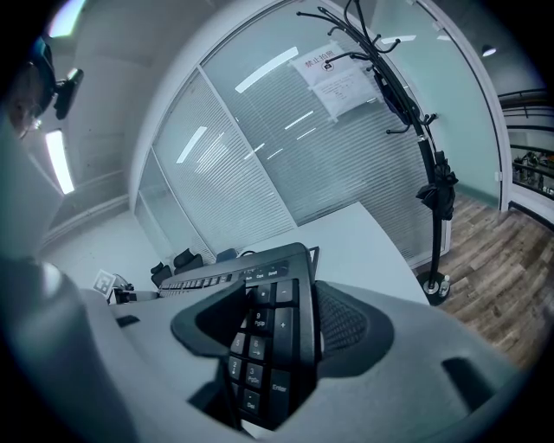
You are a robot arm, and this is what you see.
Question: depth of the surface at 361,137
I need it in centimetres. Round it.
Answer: Roughly 59 cm from the viewpoint.

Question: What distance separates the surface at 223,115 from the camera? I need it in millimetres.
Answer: Its depth is about 771 mm.

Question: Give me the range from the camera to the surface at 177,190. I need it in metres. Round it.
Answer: The surface at 177,190 sits about 1.23 m away.

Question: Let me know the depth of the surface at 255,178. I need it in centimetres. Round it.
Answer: 89 cm.

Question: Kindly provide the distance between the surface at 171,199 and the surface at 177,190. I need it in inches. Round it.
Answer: I get 8 in.

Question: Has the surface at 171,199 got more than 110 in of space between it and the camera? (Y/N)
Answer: N

